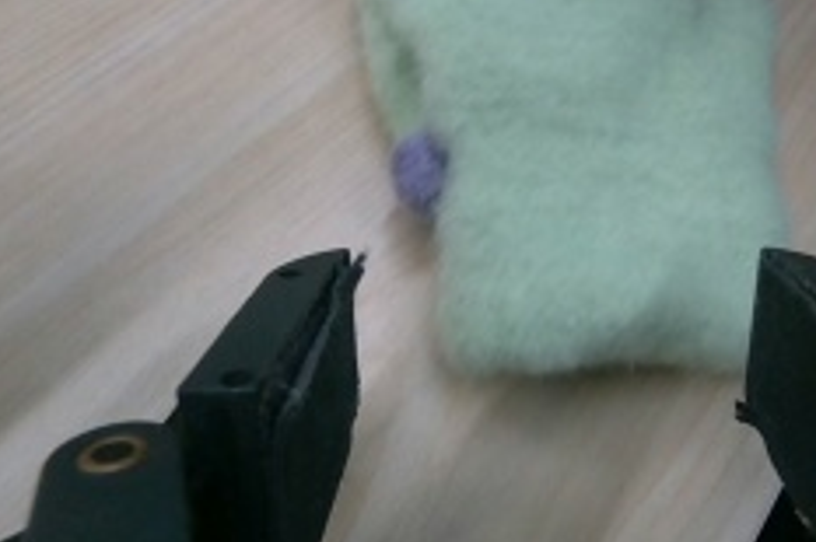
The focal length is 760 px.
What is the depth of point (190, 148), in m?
0.140
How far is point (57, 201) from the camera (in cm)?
13.0
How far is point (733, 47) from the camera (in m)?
0.146
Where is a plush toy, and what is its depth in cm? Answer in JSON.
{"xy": [572, 68], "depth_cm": 12.9}
